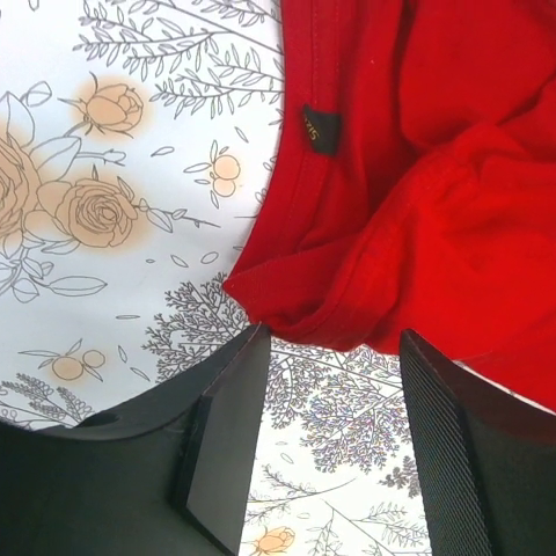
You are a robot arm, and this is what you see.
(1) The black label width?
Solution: 13mm
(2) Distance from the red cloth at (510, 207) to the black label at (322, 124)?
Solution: 85mm
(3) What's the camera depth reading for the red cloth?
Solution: 190mm
